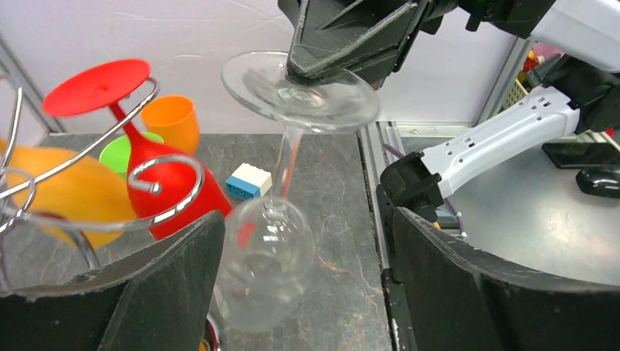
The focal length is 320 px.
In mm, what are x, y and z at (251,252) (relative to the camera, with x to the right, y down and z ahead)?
(-35, 43, 177)

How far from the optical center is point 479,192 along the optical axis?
611mm

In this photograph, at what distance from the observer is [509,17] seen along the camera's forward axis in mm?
251

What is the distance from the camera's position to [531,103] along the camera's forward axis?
1.357 ft

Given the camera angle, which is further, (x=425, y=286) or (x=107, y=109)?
(x=107, y=109)

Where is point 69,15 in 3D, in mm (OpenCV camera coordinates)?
(-454, -297, 577)

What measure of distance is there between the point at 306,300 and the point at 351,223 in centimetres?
15.8

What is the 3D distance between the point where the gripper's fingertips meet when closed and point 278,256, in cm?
4.5

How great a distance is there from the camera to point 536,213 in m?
0.58

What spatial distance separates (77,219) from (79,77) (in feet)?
0.41

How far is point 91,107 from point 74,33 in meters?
0.55

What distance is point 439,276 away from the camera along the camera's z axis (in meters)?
0.09

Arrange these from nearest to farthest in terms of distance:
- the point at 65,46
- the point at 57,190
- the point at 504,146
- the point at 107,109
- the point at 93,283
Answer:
the point at 93,283 → the point at 57,190 → the point at 504,146 → the point at 65,46 → the point at 107,109

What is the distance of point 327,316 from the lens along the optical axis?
44.4 centimetres

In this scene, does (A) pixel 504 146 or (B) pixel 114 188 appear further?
(A) pixel 504 146

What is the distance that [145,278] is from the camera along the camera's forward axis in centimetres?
7.4

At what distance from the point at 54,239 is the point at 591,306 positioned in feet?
2.21

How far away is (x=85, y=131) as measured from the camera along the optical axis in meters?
0.75

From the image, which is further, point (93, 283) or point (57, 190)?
point (57, 190)

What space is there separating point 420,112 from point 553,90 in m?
0.35

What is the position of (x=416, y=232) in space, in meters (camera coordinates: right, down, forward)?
(0.036, 0.020, 0.112)

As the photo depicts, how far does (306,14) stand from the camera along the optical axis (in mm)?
168

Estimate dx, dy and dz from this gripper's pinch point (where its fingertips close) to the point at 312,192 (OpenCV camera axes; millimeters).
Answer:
(-3, 12, 454)

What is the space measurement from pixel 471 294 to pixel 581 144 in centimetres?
84.4

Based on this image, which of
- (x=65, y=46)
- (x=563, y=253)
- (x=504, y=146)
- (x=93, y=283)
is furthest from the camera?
(x=65, y=46)

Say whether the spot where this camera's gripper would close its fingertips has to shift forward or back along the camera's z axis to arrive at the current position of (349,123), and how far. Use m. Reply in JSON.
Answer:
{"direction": "back", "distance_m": 0.029}

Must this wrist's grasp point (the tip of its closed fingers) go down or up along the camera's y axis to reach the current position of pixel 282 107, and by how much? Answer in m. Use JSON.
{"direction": "up", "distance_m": 0.045}
